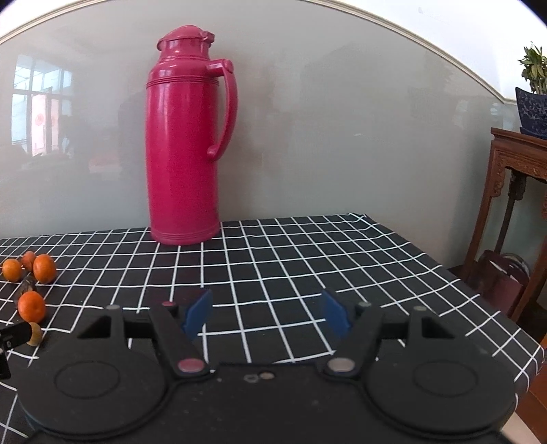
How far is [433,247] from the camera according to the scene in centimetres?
77.9

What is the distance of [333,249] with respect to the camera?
16.96 inches

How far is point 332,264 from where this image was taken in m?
0.381

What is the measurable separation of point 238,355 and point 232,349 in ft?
0.033

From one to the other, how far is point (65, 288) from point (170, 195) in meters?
0.226

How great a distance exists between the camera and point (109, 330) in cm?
7.3

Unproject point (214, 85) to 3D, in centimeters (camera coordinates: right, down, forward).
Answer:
(-8.8, -24.2, 36.1)

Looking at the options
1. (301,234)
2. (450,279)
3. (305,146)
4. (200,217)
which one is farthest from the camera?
(305,146)

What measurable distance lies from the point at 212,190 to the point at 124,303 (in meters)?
0.241

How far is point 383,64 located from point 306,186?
397 mm

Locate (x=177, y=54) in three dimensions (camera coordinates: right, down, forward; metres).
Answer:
(-0.148, -0.291, 0.322)

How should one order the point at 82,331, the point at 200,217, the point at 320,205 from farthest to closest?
the point at 320,205 → the point at 200,217 → the point at 82,331

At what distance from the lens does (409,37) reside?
0.478 meters

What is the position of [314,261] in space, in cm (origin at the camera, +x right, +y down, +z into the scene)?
(7.1, 4.5, 38.8)

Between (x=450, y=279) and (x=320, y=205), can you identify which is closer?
(x=450, y=279)

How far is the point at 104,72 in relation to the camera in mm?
365

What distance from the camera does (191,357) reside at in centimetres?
5.9

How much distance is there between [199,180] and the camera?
15.80 inches

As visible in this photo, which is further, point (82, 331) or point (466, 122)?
point (466, 122)

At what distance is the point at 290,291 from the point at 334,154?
378 mm

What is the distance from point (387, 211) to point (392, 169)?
0.392 ft

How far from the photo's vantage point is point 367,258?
40.3 cm

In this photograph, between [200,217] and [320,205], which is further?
[320,205]
